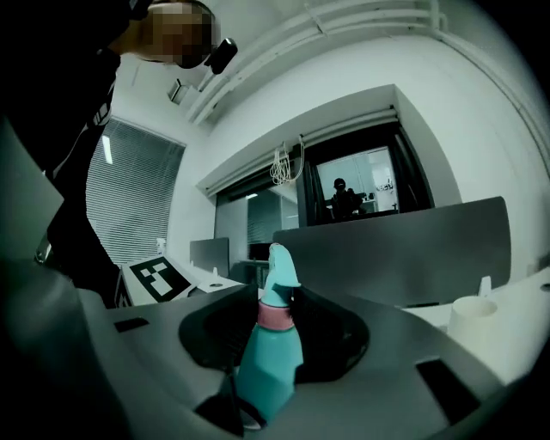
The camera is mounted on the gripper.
Operator: How far off is the pink collar seen at <278, 318> from whoever took this picture?
Robot: 0.087 meters
Operator: Nearer to camera: pixel <337, 185>, or pixel <307, 111>?
Robot: Pixel <307, 111>
Operator: How far away from the viewer does pixel <169, 131> sit?
Robot: 1.240 meters
Operator: What depth would a depth sensor at the camera report for pixel <301, 215>?
Robot: 0.860 meters
Operator: Of the two, pixel <175, 186> and pixel <293, 126>, which is closest to the camera?
Robot: Pixel <293, 126>
